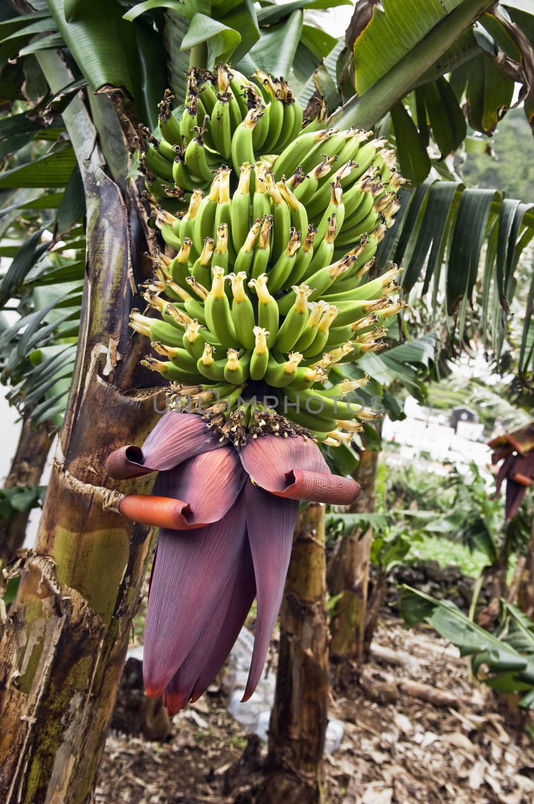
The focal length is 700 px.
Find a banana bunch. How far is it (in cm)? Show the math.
Position in the image: (265, 255)
Endpoints: (243, 78), (285, 432)
Apparent size = sqrt((285 - 243)^2 + (432 - 78)^2) = 356 px
Physical size ≈ 43.1 cm
Depth = focal length * physical size / apparent size = 700 * 43.1 / 356 = 84.7 cm
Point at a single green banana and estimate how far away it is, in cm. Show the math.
Position in the image: (241, 207)
Endpoints: (237, 253), (245, 162)
Apparent size = sqrt((245 - 237)^2 + (253 - 162)^2) = 91 px
Physical size ≈ 10.9 cm
Depth = focal length * physical size / apparent size = 700 * 10.9 / 91 = 83.8 cm
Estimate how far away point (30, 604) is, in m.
0.920
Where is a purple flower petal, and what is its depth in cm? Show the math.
Position in the image: (266, 566)
Endpoints: (247, 699), (266, 436)
Apparent size = sqrt((266 - 247)^2 + (699 - 436)^2) = 264 px
Physical size ≈ 27.8 cm
Depth = focal length * physical size / apparent size = 700 * 27.8 / 264 = 73.7 cm
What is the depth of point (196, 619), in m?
0.716
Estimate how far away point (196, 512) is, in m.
0.705
